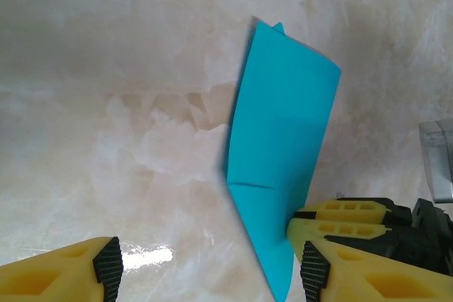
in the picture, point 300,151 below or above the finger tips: above
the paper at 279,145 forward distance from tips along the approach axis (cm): 12.2
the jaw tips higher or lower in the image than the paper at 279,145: lower
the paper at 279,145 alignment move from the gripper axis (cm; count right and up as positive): [4.6, -2.5]
